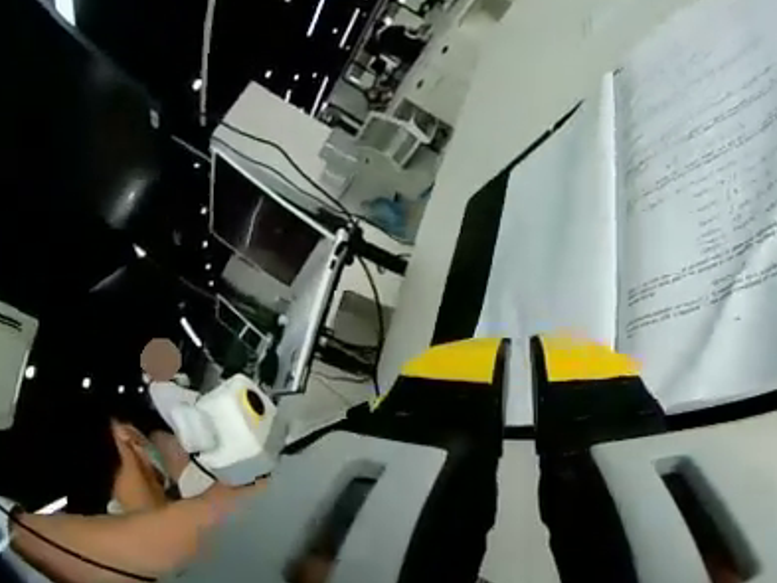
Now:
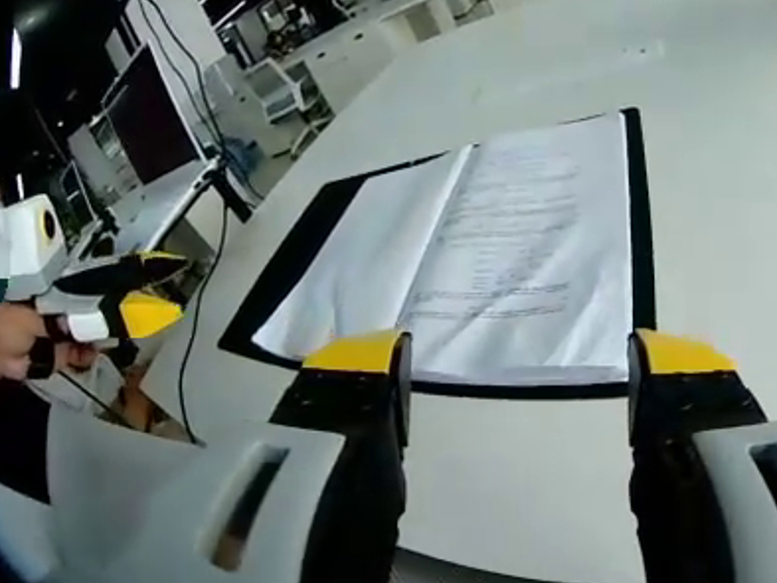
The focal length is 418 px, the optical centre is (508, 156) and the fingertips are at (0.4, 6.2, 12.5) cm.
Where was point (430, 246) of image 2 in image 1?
[619, 219]
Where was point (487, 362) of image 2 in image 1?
out of view
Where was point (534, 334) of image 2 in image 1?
out of view
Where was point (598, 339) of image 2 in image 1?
out of view
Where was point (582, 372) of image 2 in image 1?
out of view
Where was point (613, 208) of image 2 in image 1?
out of view
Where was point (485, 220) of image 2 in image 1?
[676, 151]
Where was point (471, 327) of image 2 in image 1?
[729, 310]
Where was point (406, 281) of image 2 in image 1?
[607, 280]
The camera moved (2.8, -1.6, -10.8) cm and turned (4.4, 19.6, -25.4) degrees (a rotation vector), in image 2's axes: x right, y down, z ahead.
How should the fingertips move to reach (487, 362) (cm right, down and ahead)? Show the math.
Same point in image 1: out of view, so can't triangulate
Depth ≈ 24.9 cm
Right of the camera ≈ -1.4 cm
Down from the camera ≈ 13.4 cm
Offset = (right, down, depth) - fingertips = (-1.4, 13.4, 24.9) - (0.4, 6.2, 12.5) = (-1.8, 7.2, 12.4) cm
Between the fingers? no
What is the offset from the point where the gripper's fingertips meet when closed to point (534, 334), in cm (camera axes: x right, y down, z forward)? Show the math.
Same point in image 1: out of view, so can't triangulate
Depth ≈ 25.2 cm
Right of the camera ≈ 1.7 cm
Down from the camera ≈ 11.5 cm
Offset = (right, down, depth) - fingertips = (1.7, 11.5, 25.2) - (0.4, 6.2, 12.5) = (1.3, 5.3, 12.7) cm
Between the fingers? no
